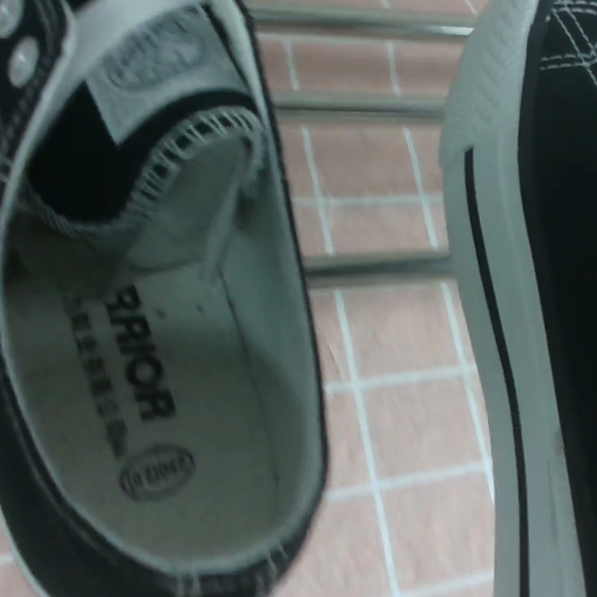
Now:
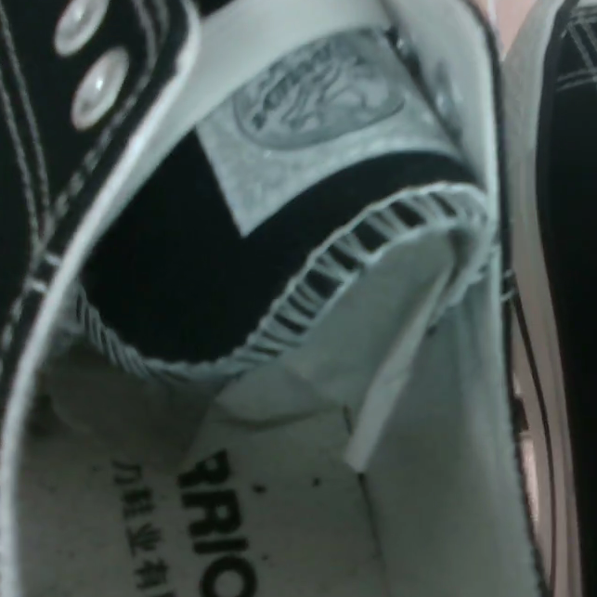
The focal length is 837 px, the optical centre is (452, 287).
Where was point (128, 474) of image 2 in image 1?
[72, 305]
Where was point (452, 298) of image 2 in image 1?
[248, 178]
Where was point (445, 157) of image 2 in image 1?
[233, 91]
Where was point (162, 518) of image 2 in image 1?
[97, 332]
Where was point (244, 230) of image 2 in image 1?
[116, 141]
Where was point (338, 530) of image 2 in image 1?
[216, 339]
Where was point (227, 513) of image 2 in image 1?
[141, 329]
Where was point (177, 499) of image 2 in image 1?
[106, 320]
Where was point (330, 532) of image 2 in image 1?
[211, 340]
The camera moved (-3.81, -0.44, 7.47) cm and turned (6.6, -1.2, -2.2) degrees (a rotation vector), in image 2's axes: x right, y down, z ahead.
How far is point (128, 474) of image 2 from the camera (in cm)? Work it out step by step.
Match in image 1: (72, 305)
Lens distortion: small
With the camera's turn undone = (72, 305) rotated by (-6.6, 1.2, 2.2) degrees = (88, 387)
Parallax in y = 387 - 474 = -87 px
Pixels from centre = 387 - 287 = 100 px
Depth = (focal length * move down - pixels from centre * move ahead) / parallax = (837 * (-0.44) - 100 * 7.47) / (-87) = (-368.28 - 747) / (-87) = -1115.28 / (-87) = 12.8 cm
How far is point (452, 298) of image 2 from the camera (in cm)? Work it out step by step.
Match in image 1: (248, 178)
Lens distortion: small
With the camera's turn undone = (248, 178) rotated by (-6.6, 1.2, 2.2) degrees = (271, 268)
Parallax in x = 271 - 452 = -181 px
Pixels from centre = 271 - 452 = -181 px
Depth = (focal length * move right - pixels from centre * move ahead) / parallax = (837 * (-3.81) - (-181) * 7.47) / (-181) = (-3188.97 - (-1352.07)) / (-181) = -1836.9 / (-181) = 10.1 cm
